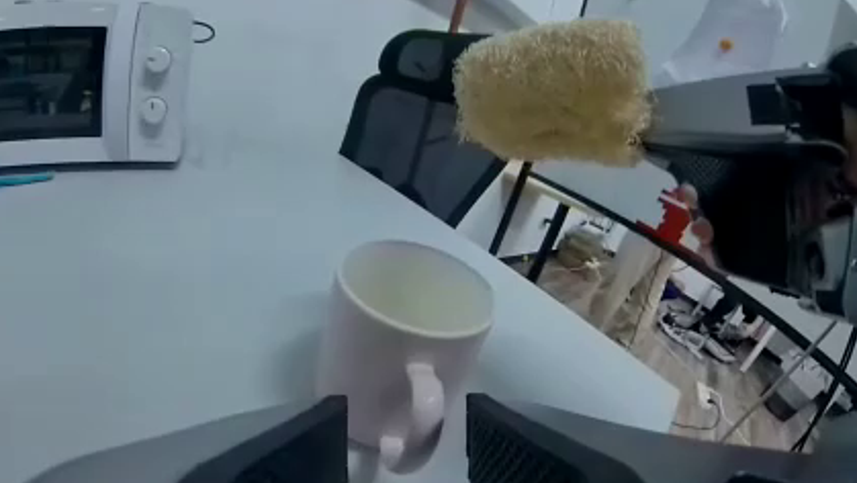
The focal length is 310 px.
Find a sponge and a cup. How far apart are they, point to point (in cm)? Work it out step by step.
Sponge: at (545, 91), depth ≈ 11.6 cm
Cup: at (391, 353), depth ≈ 12.0 cm
Gap across the image ≈ 12.6 cm
Depth gap = 12.0 − 11.6 = 0.4 cm
Distance = √(gap across the image² + depth gap²) = √(12.6² + 0.4²) = 12.6 cm
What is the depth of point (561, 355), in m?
0.272
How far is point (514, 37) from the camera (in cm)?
12.3
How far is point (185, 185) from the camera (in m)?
0.401
